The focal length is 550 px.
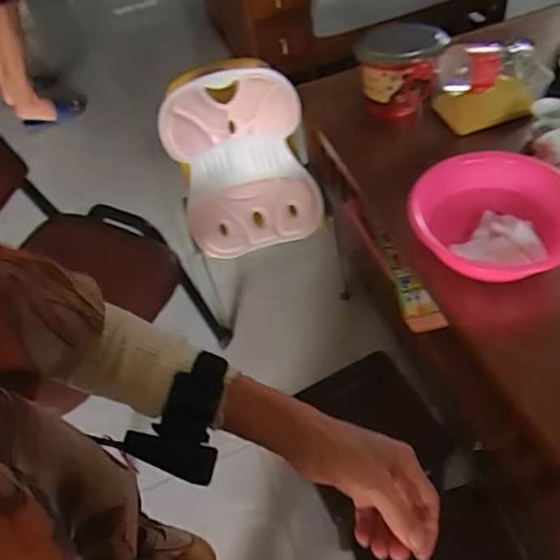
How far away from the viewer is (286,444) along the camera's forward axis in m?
0.40

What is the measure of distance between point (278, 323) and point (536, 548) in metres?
1.10

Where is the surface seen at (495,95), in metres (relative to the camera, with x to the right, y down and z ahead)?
(0.497, -0.425, 1.257)

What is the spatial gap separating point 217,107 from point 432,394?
84.8cm

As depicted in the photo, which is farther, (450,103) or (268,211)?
(268,211)

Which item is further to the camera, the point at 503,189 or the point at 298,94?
the point at 298,94

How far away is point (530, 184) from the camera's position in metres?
1.08

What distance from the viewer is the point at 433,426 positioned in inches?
47.08

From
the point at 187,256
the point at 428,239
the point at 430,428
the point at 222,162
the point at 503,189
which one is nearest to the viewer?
the point at 428,239

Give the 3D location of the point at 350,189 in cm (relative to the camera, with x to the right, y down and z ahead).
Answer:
(18.3, -23.4, 142.1)

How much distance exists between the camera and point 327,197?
1.52m

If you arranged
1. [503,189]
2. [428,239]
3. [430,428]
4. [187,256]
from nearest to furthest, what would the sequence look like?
1. [428,239]
2. [503,189]
3. [430,428]
4. [187,256]

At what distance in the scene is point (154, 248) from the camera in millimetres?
1295

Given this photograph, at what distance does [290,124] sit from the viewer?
56.27 inches

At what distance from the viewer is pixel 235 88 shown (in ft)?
4.41

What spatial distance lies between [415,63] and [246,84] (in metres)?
0.40

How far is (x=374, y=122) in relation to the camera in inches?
53.92

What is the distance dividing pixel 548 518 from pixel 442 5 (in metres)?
2.04

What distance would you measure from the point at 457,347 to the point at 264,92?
75.4 centimetres

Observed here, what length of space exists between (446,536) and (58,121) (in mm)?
2128

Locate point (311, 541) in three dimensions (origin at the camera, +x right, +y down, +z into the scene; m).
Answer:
(0.071, 0.592, 1.218)

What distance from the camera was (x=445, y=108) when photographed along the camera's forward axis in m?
1.28
